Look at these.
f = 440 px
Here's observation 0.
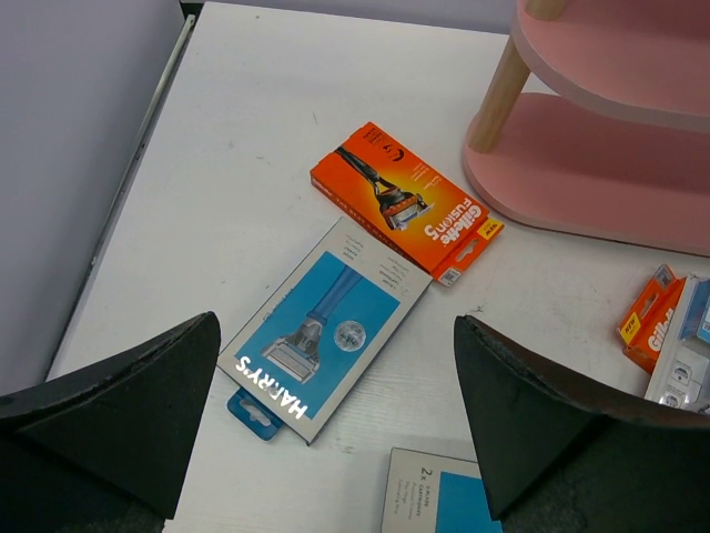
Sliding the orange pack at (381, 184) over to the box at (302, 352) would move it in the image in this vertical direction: down.
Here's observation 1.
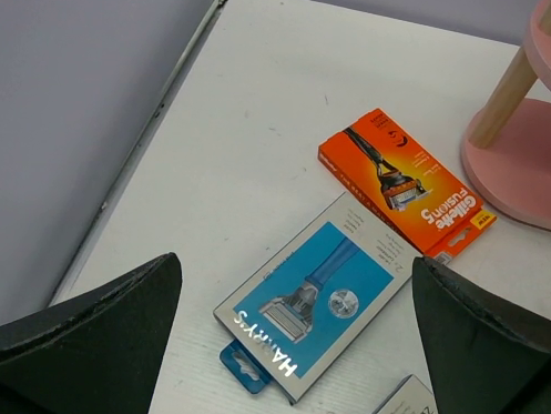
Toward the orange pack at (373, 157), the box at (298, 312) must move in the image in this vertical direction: up.
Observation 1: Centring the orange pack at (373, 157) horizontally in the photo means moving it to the left.
